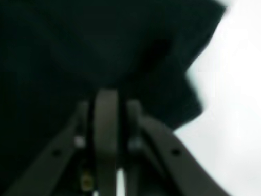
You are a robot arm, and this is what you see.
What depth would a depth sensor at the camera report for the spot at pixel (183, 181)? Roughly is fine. 7 centimetres from the camera.
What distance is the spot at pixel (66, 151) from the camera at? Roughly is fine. 8 centimetres, roughly.
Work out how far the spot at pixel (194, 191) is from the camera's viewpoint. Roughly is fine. It's about 7 centimetres away.
